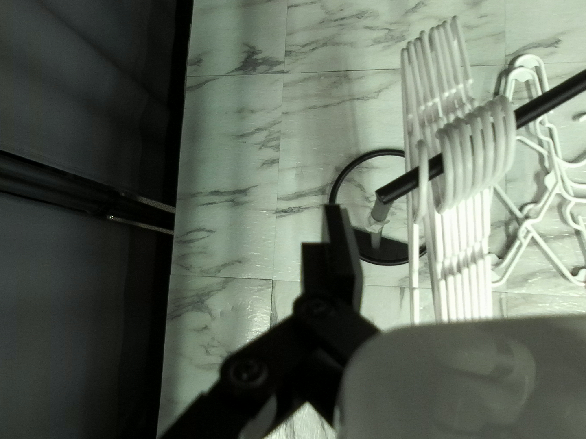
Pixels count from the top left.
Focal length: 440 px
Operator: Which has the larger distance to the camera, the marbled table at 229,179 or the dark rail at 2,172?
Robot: marbled table
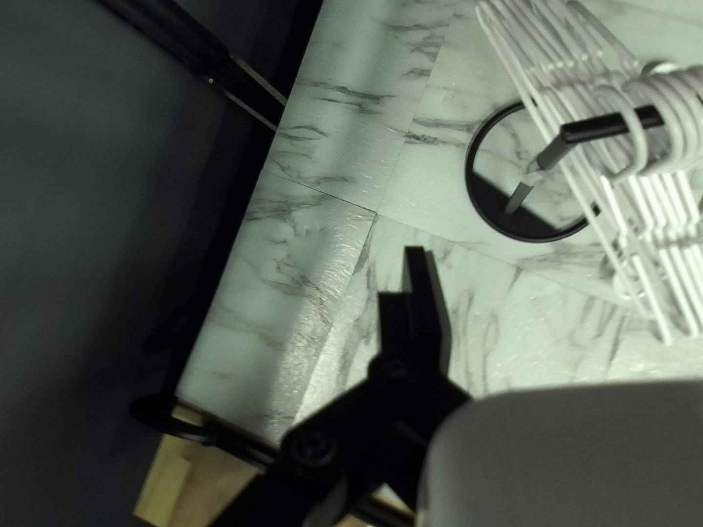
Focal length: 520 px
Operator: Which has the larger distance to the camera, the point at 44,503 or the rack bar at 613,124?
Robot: point at 44,503
